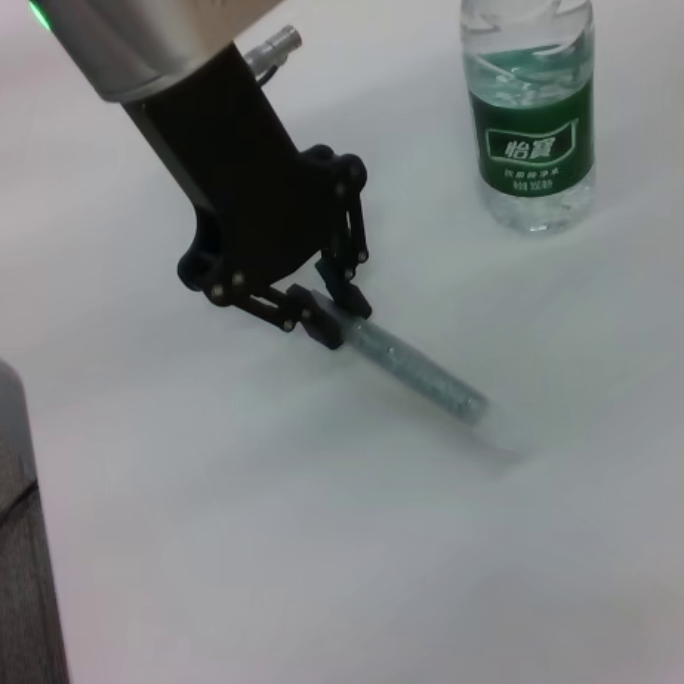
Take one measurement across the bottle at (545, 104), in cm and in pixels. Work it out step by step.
Physical span ≈ 5.6 cm
Edges: (471, 104), (592, 104)
Apparent span = 592 - 471 = 121 px
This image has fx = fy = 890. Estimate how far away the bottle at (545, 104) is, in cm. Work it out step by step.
Depth = focal length * physical span / apparent span = 890 * 5.6 / 121 = 41.2 cm
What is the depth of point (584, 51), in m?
0.398
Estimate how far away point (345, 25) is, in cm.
62.1
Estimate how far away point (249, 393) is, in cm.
42.6
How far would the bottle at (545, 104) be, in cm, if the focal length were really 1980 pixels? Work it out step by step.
Depth = focal length * physical span / apparent span = 1980 * 5.6 / 121 = 91.6 cm
